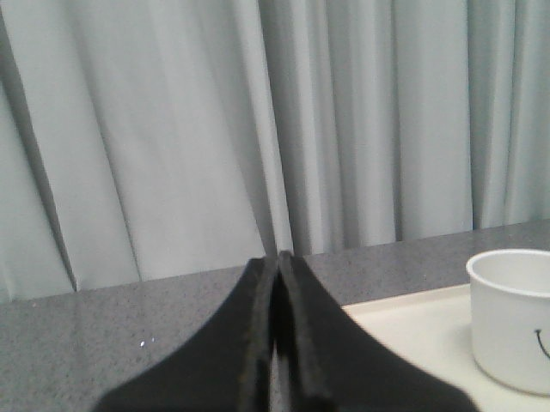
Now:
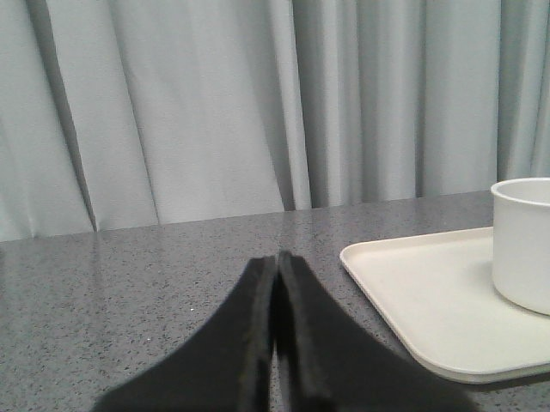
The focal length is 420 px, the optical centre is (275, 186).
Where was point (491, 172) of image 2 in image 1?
[467, 213]
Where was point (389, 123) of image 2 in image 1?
[367, 170]
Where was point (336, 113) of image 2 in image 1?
[315, 163]
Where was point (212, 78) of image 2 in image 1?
[191, 135]
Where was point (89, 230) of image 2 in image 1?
[69, 291]
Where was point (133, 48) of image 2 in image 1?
[110, 109]
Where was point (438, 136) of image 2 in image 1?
[415, 180]
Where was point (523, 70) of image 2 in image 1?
[493, 115]
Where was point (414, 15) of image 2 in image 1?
[386, 66]
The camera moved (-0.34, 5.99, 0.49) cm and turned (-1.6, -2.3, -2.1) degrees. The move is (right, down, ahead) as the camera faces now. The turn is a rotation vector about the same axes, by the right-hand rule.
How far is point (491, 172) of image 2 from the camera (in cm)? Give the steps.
Match in image 1: (467, 213)
Lens distortion: small
Without the rotation = (467, 213) rotated by (1.6, 2.3, 2.1) degrees = (486, 209)
Shift in y = 209 - 172 = 37 px
Pixels from centre = 209 - 186 = 23 px
Depth = (focal length * move down - pixels from centre * move ahead) / shift = (420 * 5.99 - 23 * 0.49) / 37 = (2515.8 - 11.27) / 37 = 2504.53 / 37 = 67.7 cm
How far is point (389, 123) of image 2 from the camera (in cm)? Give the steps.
Match in image 1: (367, 170)
Lens distortion: small
Without the rotation = (367, 170) rotated by (1.6, 2.3, 2.1) degrees = (386, 162)
Shift in y = 162 - 123 = 39 px
Pixels from centre = 162 - 186 = -24 px
Depth = (focal length * move down - pixels from centre * move ahead) / shift = (420 * 5.99 - (-24) * 0.49) / 39 = (2515.8 - (-11.76)) / 39 = 2527.56 / 39 = 64.8 cm
